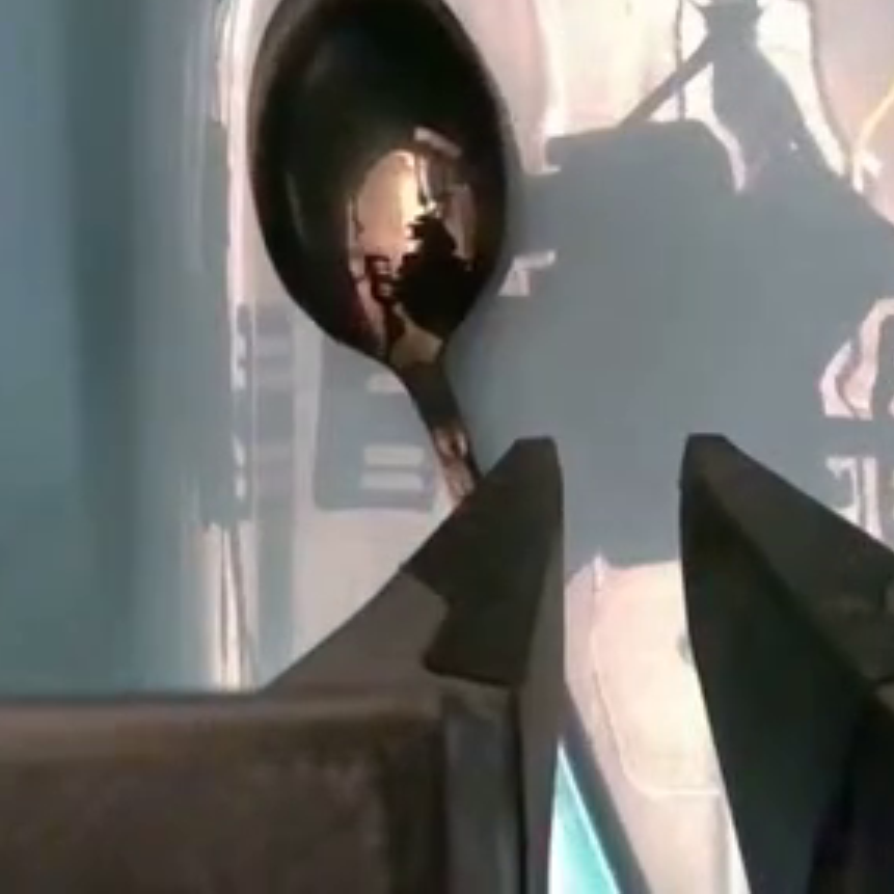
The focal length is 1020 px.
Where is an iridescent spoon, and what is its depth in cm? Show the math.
Pixel: (378, 132)
Edge pixels: (263, 225), (503, 225)
Size in pixels = 503 − 263 = 240 px
Actual size ≈ 3.1 cm
Distance from the camera = focal length × actual size ÷ size in pixels = 1020 × 3.1 ÷ 240 = 13.2 cm
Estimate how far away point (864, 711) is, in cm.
6.3
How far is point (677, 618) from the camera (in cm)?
14.1
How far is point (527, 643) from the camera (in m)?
0.07
